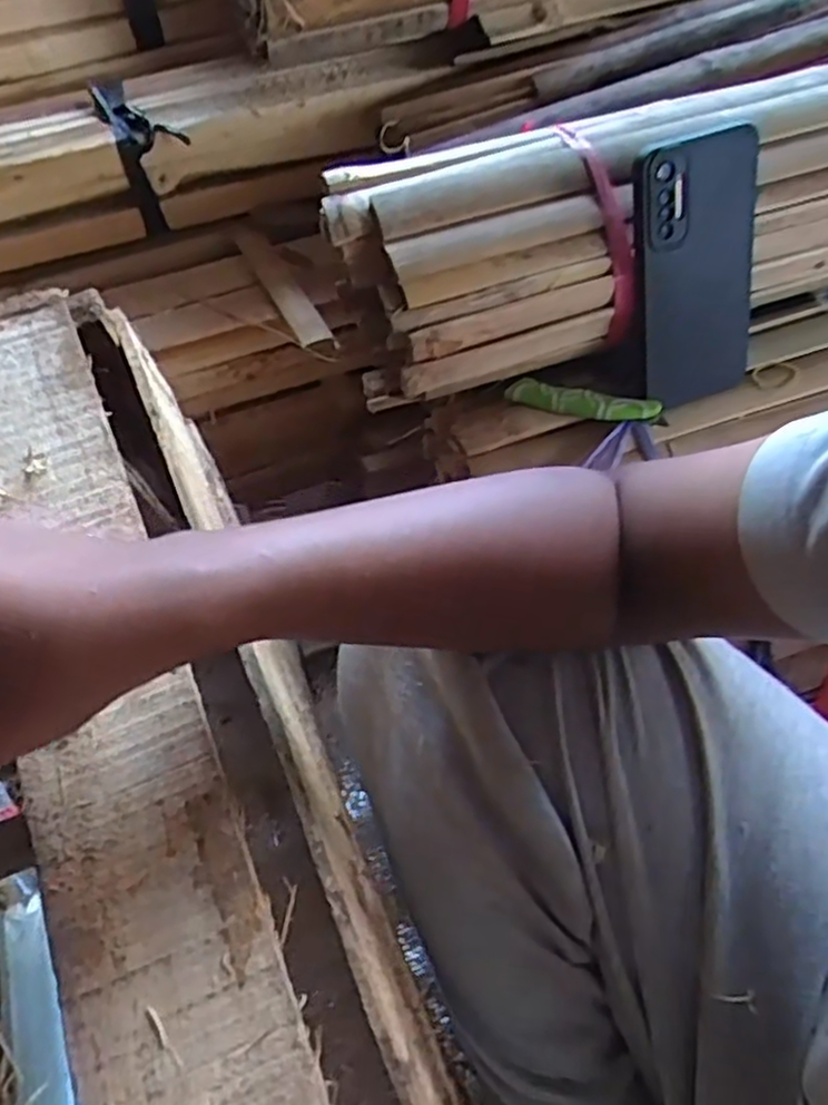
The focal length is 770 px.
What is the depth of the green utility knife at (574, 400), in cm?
50.8
